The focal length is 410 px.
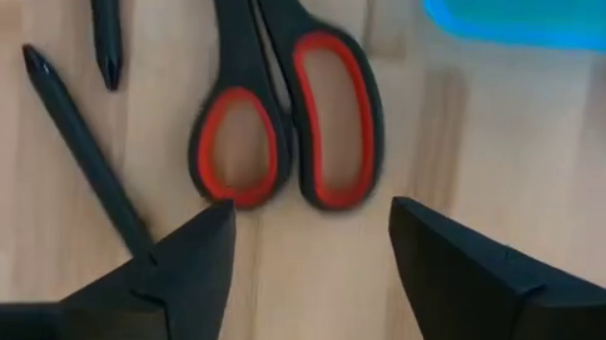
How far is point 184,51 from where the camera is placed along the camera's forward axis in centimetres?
14.9

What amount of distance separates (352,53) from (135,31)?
8.1 cm

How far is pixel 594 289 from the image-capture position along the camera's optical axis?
6.5 cm

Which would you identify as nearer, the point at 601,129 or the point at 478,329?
the point at 478,329

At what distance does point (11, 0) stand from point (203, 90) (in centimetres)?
7.9

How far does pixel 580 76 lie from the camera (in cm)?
15.5

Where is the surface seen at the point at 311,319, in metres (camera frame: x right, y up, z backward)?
(0.003, -0.060, -0.168)

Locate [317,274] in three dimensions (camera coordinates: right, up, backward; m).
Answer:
(0.005, -0.041, -0.165)

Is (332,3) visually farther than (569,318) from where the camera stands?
Yes

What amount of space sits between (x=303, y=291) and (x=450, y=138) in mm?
83

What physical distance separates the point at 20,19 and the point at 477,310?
0.573 ft

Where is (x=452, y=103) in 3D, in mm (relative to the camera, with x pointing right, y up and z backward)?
(56, 25, -155)

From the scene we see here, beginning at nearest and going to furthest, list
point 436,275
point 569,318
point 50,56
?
point 569,318 < point 436,275 < point 50,56

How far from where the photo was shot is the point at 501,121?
0.157 meters

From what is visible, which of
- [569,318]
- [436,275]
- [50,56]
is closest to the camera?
[569,318]

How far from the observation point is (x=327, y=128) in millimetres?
156

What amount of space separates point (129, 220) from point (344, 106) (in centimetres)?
9.4

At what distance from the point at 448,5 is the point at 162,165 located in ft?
0.404

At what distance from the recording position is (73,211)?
0.518 ft

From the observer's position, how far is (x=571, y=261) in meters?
0.167

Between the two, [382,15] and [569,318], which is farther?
[382,15]

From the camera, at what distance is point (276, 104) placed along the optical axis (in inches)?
6.01

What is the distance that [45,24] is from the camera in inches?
5.74
